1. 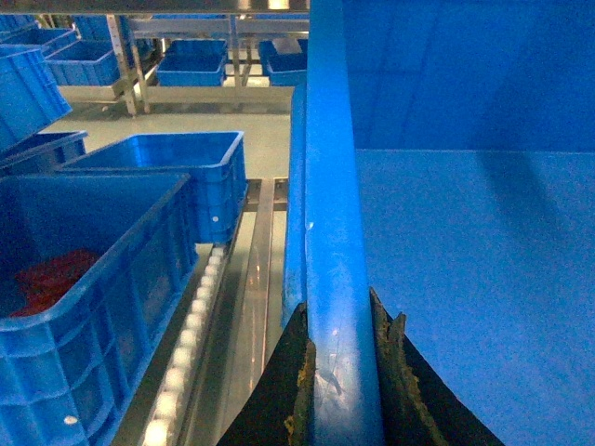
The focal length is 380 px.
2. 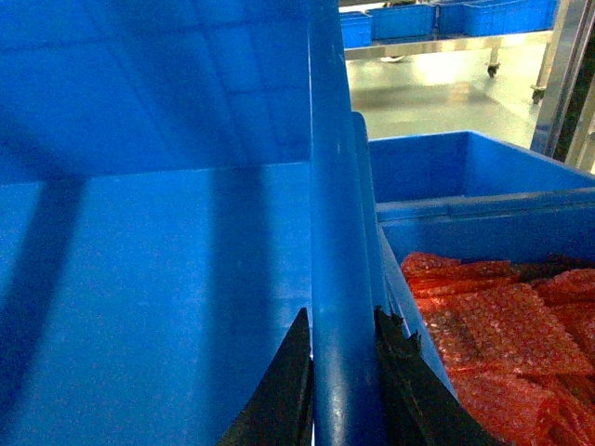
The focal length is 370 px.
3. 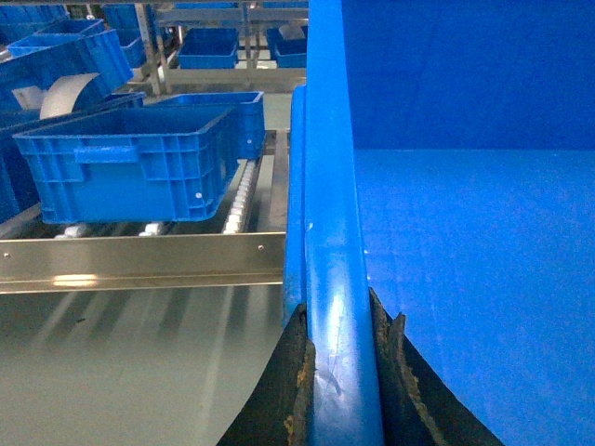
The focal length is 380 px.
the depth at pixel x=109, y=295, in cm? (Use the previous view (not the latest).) 27.5 cm
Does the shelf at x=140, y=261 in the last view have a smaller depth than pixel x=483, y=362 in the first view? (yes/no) No
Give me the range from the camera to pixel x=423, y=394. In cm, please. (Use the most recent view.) 6.6 cm
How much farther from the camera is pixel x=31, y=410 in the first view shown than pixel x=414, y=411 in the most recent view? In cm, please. 23.7 cm
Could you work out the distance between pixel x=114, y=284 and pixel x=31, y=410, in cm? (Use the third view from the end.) 12.2 cm
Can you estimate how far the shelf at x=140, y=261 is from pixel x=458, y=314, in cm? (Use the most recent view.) 56.2 cm
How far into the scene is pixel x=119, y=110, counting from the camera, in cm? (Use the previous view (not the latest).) 25.5 cm
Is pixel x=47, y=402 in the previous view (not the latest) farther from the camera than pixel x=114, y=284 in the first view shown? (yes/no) No
